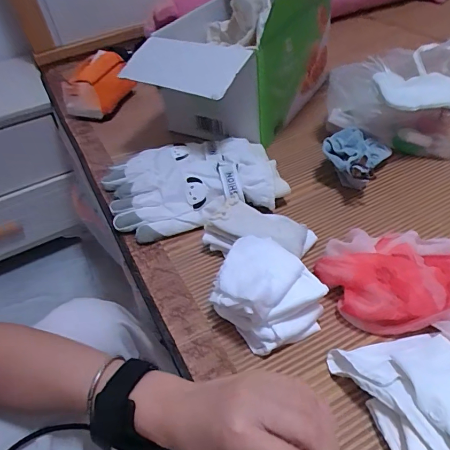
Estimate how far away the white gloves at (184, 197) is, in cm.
60.9
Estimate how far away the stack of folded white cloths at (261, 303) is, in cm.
42.1
